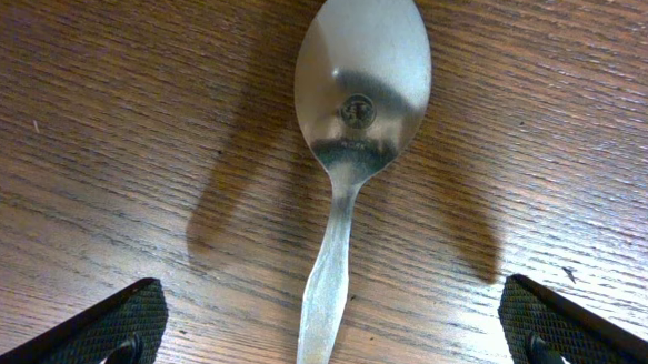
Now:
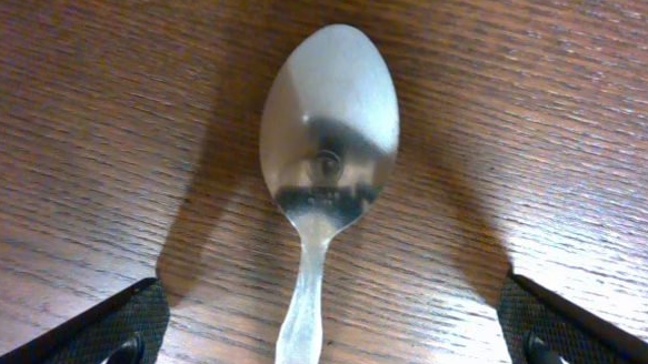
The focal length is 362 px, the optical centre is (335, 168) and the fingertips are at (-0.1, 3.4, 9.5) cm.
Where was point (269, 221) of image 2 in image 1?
[298, 174]
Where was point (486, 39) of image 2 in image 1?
out of view
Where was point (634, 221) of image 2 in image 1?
out of view
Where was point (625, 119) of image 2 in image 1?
out of view
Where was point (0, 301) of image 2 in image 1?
[43, 247]
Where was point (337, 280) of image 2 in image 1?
[363, 235]
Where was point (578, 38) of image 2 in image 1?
out of view
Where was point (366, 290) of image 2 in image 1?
[390, 245]
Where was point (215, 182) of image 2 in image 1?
[246, 134]
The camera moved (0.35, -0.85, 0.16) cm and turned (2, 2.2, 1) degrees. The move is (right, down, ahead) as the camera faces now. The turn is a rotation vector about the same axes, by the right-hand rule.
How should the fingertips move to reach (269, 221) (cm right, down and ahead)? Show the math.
Same point in image 1: (298, 174)
Lens distortion: small
With the camera's turn undone = (298, 174) rotated by (-2, -2.2, -1) degrees = (284, 187)
Parallax in y = 187 − 221 = -34 px
Pixels from centre = 187 − 168 = 19 px
Depth = (focal length × move down − pixels from centre × move ahead) ÷ parallax = (362 × (-0.85) − 19 × 0.16) ÷ (-34) = (-307.7 − 3.04) ÷ (-34) = -310.74 ÷ (-34) = 9.1 cm
Right of the camera = (x − centre x) × depth ÷ focal length = (269 − 335) × 9.1 ÷ 362 = -1.7 cm
Down from the camera = (y − centre y) × depth ÷ focal length = (221 − 168) × 9.1 ÷ 362 = 1.3 cm
From the fingertips = (right, down, depth) − fingertips = (-1.7, 1.3, 9.1) − (-0.1, 3.4, 9.5) = (-1.6, -2.1, -0.4) cm
Is that point where the fingertips would close? no
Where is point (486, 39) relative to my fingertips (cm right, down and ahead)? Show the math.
Same point in image 1: out of view, so can't triangulate
Depth ≈ 7.6 cm
Right of the camera = (x − centre x) × depth ÷ focal length = (486 − 335) × 7.6 ÷ 362 = 3.2 cm
Down from the camera = (y − centre y) × depth ÷ focal length = (39 − 168) × 7.6 ÷ 362 = -2.7 cm
From the fingertips = (right, down, depth) − fingertips = (3.2, -2.7, 7.6) − (-0.1, 3.4, 9.5) = (3.3, -6.1, -1.9) cm
Is that point where the fingertips would close? no
